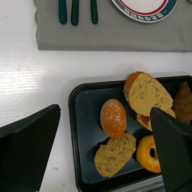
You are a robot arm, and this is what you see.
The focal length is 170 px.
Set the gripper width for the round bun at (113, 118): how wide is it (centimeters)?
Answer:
5.5 centimeters.
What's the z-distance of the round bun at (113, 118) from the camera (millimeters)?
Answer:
341 millimeters.
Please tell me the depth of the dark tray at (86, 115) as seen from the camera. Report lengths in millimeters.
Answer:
365 millimeters.
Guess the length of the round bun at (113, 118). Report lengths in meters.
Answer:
0.084 meters.
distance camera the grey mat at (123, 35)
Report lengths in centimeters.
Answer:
38.0 centimeters.
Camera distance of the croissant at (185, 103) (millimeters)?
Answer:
412 millimeters.
